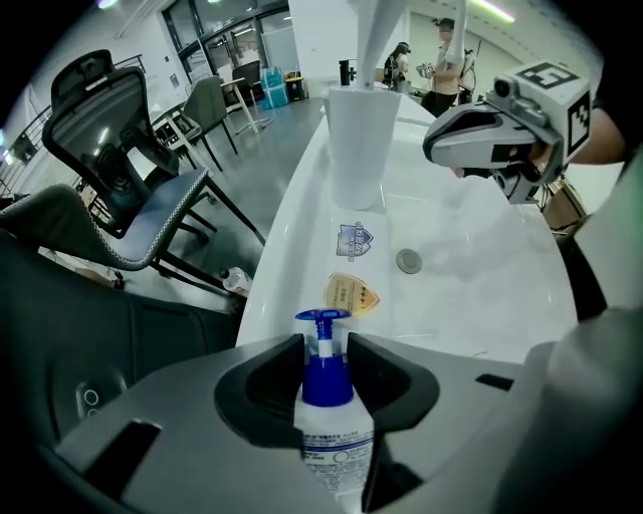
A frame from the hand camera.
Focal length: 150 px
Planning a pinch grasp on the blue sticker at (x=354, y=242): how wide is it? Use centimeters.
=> about 3.3 cm
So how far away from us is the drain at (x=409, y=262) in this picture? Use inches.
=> about 11.2 in
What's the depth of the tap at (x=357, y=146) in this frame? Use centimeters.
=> about 10.1 cm
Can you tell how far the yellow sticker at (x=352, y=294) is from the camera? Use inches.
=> about 5.0 in
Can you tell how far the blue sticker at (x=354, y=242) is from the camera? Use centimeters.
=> about 14.6 cm
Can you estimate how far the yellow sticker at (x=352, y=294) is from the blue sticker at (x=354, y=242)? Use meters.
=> about 0.051 m
